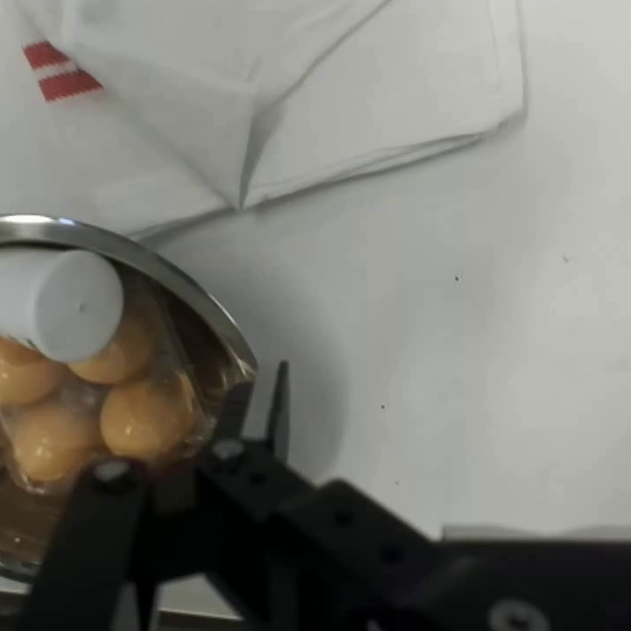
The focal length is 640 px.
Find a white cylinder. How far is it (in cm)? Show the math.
Pixel: (75, 301)
Edge pixels: (17, 341), (61, 251)
Apparent size = √((61 − 17)² + (341 − 251)²) = 100 px
Actual size ≈ 4.0 cm
Depth = focal length × actual size ÷ apparent size = 640 × 4.0 ÷ 100 = 25.6 cm
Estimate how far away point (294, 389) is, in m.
0.378
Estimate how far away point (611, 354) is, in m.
0.370
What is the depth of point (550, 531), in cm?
42.4
